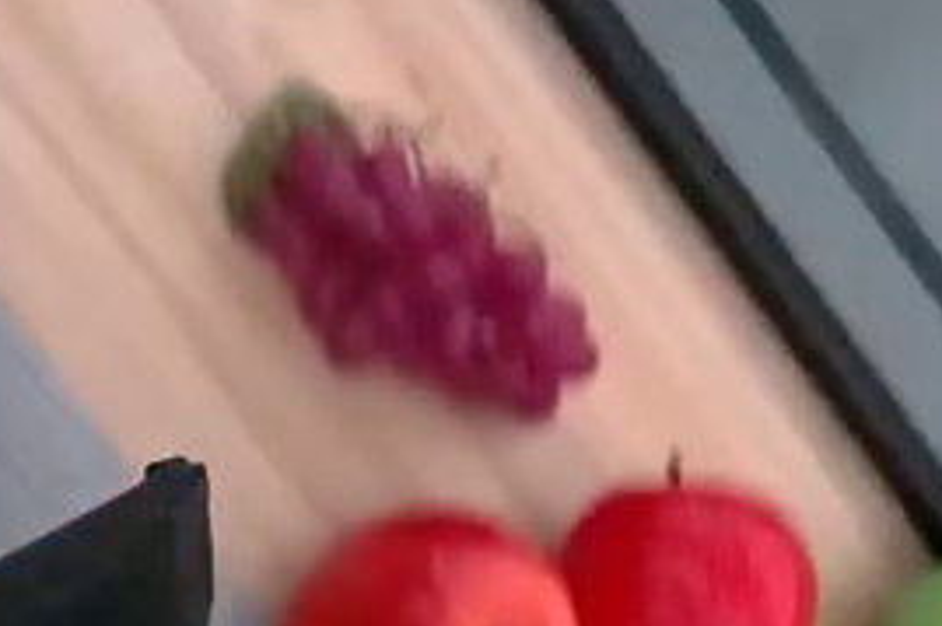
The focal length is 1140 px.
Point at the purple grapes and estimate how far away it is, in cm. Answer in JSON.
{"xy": [407, 264], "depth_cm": 32.9}
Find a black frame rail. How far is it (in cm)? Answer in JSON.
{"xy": [642, 68], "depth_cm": 44.2}
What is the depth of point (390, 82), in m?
0.402
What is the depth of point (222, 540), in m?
0.329
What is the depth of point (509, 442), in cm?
37.9
